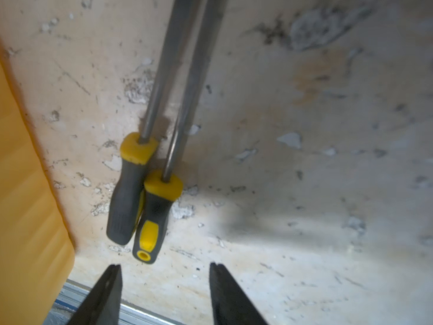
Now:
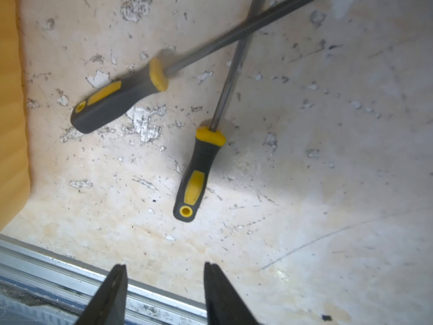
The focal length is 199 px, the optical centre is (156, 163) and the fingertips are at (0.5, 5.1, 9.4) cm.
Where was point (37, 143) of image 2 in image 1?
[71, 216]
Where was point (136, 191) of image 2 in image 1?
[176, 259]
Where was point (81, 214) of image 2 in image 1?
[124, 271]
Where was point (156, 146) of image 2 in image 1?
[192, 222]
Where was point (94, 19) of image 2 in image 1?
[97, 106]
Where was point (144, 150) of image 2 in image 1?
[179, 226]
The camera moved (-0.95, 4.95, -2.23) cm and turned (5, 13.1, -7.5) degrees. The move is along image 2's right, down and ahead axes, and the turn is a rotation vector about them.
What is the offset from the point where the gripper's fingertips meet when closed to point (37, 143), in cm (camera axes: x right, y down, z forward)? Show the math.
In image 1: (71, 216)
Lens distortion: small
Corrected for the turn = (71, 216) rotated by (-5, -13.1, 7.5) degrees = (-2, 227)
Disparity in y = 227 - 143 = 84 px
Pixels from centre = 227 - 163 = 64 px
Depth = (focal length * move down - pixels from centre * move ahead) / disparity = (199 * 4.95 - 64 * (-2.23)) / 84 = (985.05 - (-142.72)) / 84 = 1127.77 / 84 = 13.4 cm
Right of the camera = (x - centre x) * depth / focal length = (37 - 156) * 13.4 / 199 = -8.0 cm
Down from the camera = (y - centre y) * depth / focal length = (143 - 163) * 13.4 / 199 = -1.3 cm
Offset = (right, down, depth) - fingertips = (-8.0, -1.3, 13.4) - (0.5, 5.1, 9.4) = (-8.5, -6.4, 4.0) cm
Is that point where the fingertips would close? no
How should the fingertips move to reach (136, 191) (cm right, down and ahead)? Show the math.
In image 1: (176, 259)
Lens distortion: small
Corrected for the turn = (176, 259) rotated by (-5, -13.1, 7.5) degrees = (116, 281)
Disparity in y = 281 - 191 = 90 px
Pixels from centre = 281 - 163 = 118 px
Depth = (focal length * move down - pixels from centre * move ahead) / disparity = (199 * 4.95 - 118 * (-2.23)) / 90 = (985.05 - (-263.14)) / 90 = 1248.19 / 90 = 13.9 cm
Right of the camera: about -1.4 cm
Down from the camera: about 1.8 cm
Offset = (right, down, depth) - fingertips = (-1.4, 1.8, 13.9) - (0.5, 5.1, 9.4) = (-1.9, -3.3, 4.5) cm
Is that point where the fingertips would close? no
